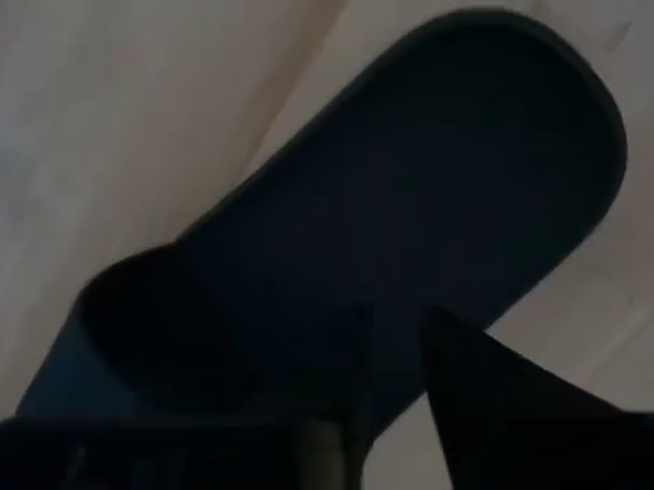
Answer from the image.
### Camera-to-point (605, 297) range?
14.2 cm

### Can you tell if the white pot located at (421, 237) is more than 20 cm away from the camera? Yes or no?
I can't see the white pot here.

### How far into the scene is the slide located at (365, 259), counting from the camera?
13.9 cm

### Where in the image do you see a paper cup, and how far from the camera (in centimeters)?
I can't spot any paper cup.

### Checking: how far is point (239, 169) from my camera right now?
15.6 cm

